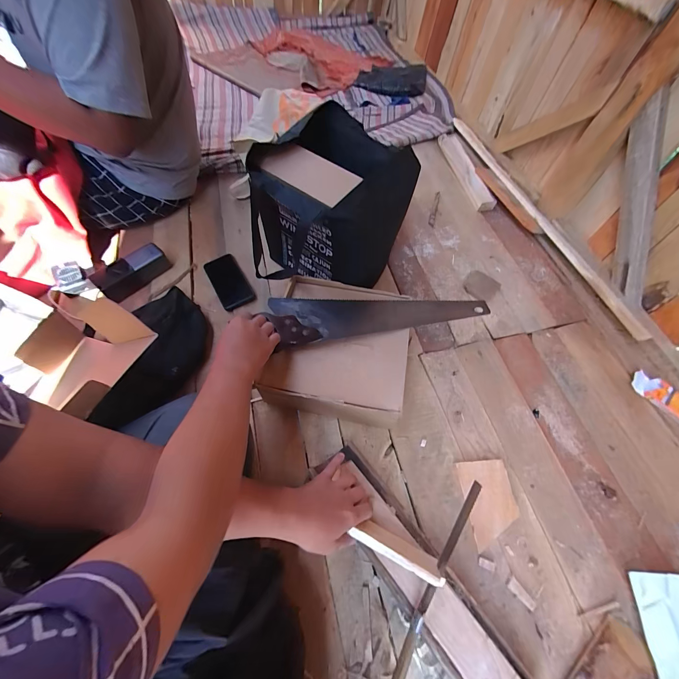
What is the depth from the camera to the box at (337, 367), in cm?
62.0
